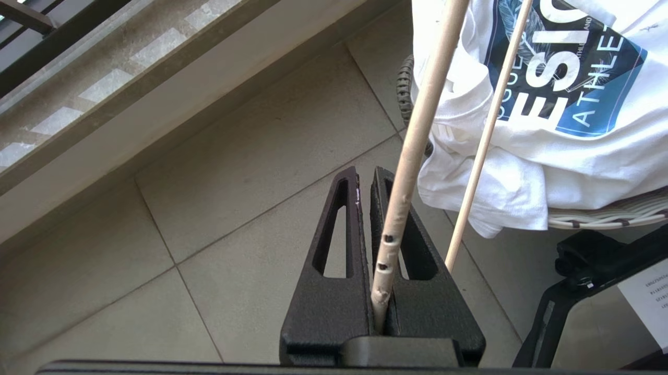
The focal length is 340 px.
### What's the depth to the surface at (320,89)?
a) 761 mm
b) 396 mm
a)

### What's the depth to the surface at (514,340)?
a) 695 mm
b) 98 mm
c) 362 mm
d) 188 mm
a)

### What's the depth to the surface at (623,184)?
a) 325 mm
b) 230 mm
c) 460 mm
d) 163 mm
a)

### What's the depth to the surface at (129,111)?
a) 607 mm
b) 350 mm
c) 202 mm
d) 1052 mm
a)

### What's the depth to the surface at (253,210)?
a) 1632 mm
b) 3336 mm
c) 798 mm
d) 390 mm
c)

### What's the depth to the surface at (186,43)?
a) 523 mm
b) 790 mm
a)

